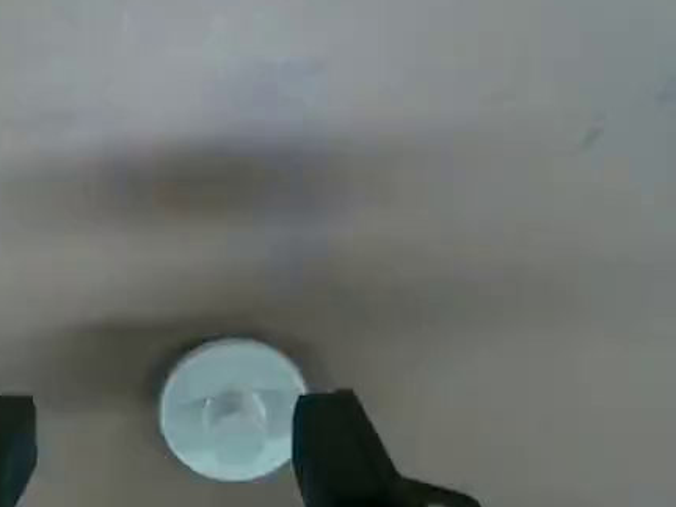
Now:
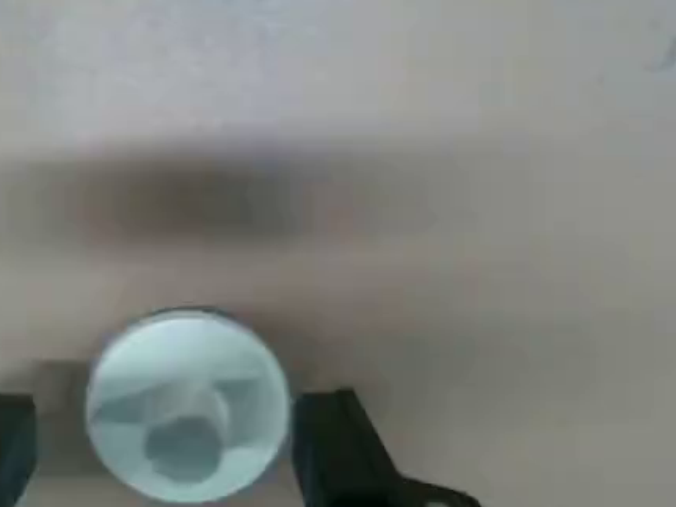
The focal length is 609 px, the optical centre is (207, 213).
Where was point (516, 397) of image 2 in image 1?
[477, 398]
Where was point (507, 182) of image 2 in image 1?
[466, 241]
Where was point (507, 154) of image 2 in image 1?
[465, 220]
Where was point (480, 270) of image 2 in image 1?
[448, 305]
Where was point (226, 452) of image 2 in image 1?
[263, 443]
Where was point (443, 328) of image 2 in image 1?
[421, 348]
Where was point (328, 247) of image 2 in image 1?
[335, 291]
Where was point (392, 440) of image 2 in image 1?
[386, 431]
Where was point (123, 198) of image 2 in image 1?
[183, 259]
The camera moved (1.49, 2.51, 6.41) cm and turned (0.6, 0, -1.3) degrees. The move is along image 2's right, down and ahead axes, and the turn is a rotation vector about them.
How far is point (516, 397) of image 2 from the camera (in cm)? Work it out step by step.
In image 1: (477, 398)
Lens distortion: small
Without the rotation = (477, 398) rotated by (-0.6, 0, 1.3) degrees = (474, 411)
Parallax in x = 474 - 516 = -42 px
Pixels from centre = 474 - 207 = 267 px
Depth = (focal length × move right - pixels from centre × move ahead) / parallax = (609 × 1.49 - 267 × 6.41) / (-42) = (907.41 - 1711.47) / (-42) = -804.06 / (-42) = 19.1 cm
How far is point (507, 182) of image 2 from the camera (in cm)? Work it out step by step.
In image 1: (466, 241)
Lens distortion: small
Without the rotation = (466, 241) rotated by (-0.6, 0, 1.3) degrees = (465, 253)
Parallax in y = 253 - 182 = 71 px
Pixels from centre = 253 - 213 = 40 px
Depth = (focal length × move down - pixels from centre × move ahead) / parallax = (609 × 2.51 - 40 × 6.41) / 71 = (1528.59 - 256.4) / 71 = 1272.19 / 71 = 17.9 cm
